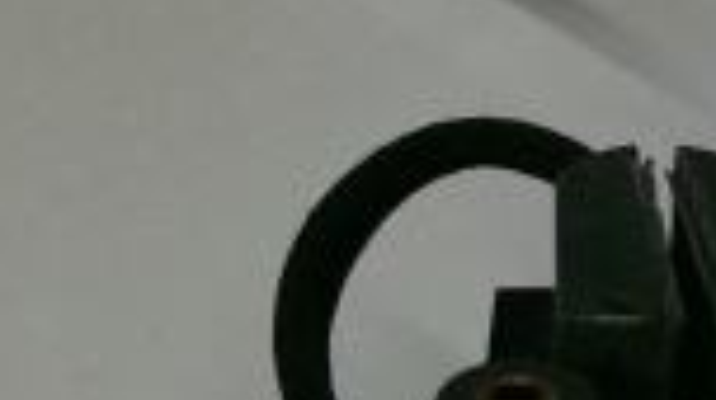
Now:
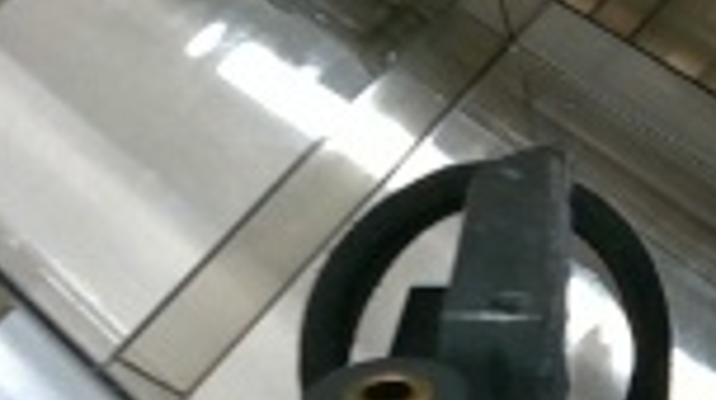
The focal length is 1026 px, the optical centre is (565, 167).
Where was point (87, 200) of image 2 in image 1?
out of view
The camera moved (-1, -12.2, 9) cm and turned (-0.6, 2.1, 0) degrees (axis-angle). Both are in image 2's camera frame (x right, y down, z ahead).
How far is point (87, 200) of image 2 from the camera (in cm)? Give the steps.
In image 1: out of view, so can't triangulate
Estimated depth ≈ 17.9 cm
